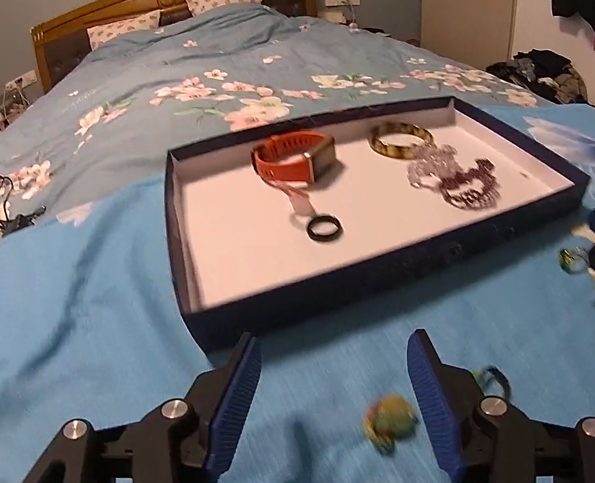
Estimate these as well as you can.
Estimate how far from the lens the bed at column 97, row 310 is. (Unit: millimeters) 194 millimeters
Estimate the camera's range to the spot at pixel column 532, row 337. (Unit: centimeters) 15.1 centimeters
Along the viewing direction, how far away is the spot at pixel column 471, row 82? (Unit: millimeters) 767 millimeters
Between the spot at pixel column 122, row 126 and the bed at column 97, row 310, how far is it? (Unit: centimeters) 46.9 centimeters
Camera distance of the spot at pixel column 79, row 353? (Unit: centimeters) 16.9 centimeters
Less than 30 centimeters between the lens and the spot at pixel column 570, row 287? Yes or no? yes
